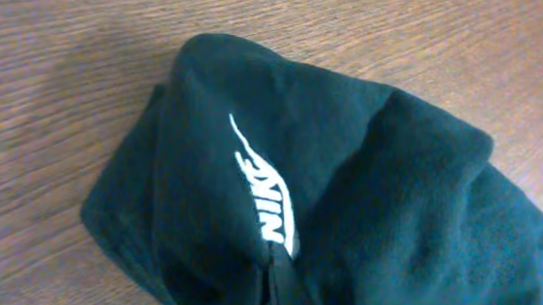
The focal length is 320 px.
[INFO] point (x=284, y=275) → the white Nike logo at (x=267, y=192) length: 3 cm
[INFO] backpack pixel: not in this picture
